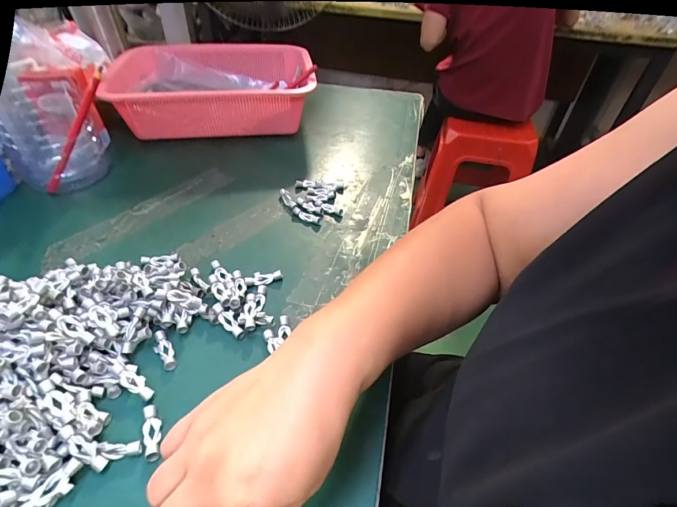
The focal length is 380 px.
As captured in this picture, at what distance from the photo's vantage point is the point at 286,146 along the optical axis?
0.56 meters

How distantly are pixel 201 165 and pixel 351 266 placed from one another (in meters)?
0.27

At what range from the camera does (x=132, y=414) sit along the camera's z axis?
0.912ft

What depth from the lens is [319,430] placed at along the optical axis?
0.632 feet

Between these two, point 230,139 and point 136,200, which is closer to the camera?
point 136,200

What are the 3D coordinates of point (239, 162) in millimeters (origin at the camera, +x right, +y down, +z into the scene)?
(-137, -125, 524)

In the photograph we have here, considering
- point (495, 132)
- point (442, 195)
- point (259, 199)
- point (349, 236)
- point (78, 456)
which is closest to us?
point (78, 456)

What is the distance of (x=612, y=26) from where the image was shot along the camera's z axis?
161.2cm

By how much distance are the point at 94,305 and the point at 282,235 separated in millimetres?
191

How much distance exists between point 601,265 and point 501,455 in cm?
10.0

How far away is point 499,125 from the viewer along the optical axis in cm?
126.5

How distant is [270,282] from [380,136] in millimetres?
353

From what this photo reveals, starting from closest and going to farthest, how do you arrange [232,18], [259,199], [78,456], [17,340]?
[78,456], [17,340], [259,199], [232,18]

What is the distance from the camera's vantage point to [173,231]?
42.5cm

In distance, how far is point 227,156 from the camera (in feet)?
1.75

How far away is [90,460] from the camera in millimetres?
249

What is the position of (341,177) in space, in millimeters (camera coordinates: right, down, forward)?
(4, -103, 514)

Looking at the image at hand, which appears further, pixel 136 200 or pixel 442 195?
pixel 442 195

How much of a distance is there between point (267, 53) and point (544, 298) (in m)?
0.62

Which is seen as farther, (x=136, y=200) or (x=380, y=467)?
(x=136, y=200)

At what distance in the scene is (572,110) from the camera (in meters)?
2.27

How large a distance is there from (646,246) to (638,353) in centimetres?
4.9

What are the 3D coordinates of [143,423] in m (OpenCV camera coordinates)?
(-0.140, 0.122, 0.273)
